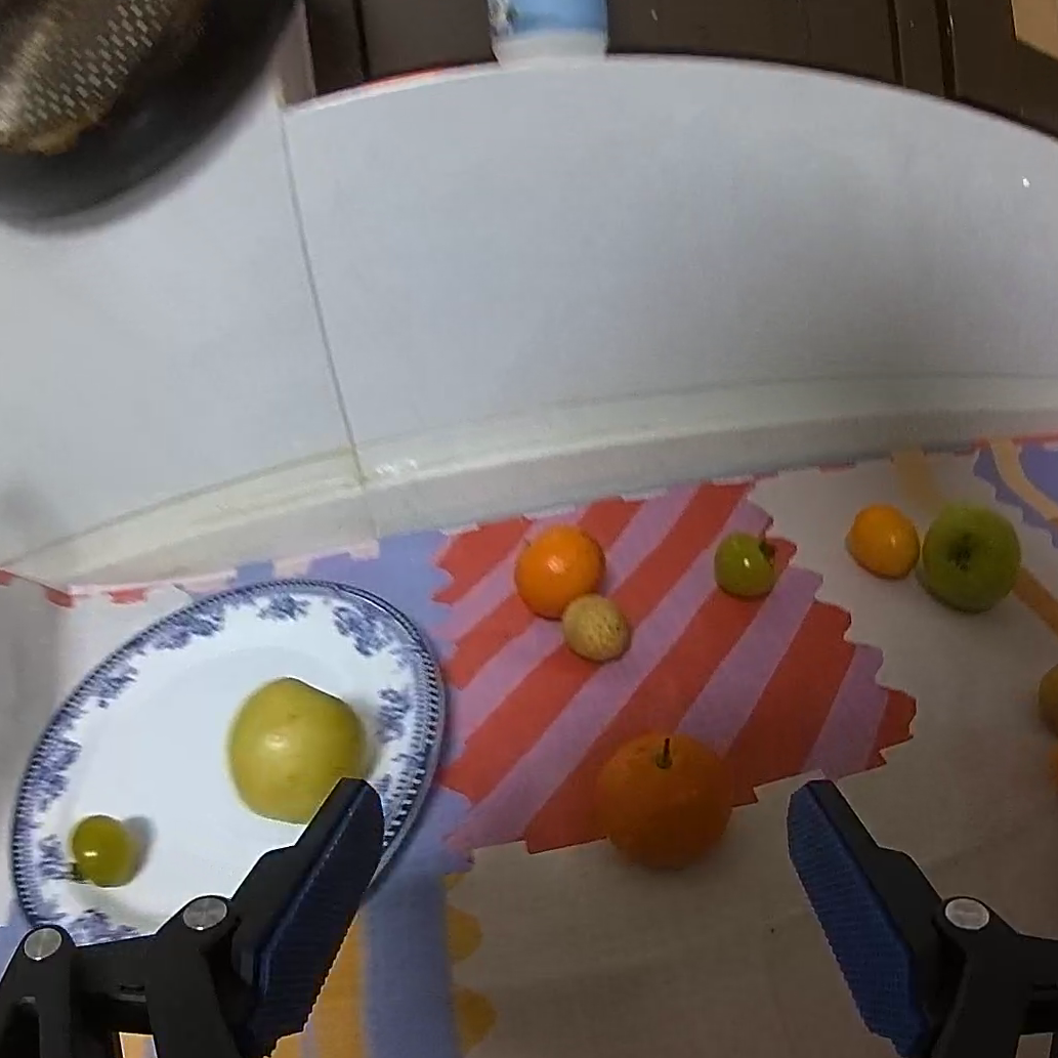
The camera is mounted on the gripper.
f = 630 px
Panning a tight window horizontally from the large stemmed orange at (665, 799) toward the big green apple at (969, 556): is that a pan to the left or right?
right
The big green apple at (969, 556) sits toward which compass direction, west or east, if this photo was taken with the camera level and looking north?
east
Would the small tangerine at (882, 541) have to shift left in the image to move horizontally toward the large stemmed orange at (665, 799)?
yes
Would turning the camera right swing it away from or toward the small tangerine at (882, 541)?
toward
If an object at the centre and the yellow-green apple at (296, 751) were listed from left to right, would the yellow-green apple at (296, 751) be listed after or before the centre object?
before
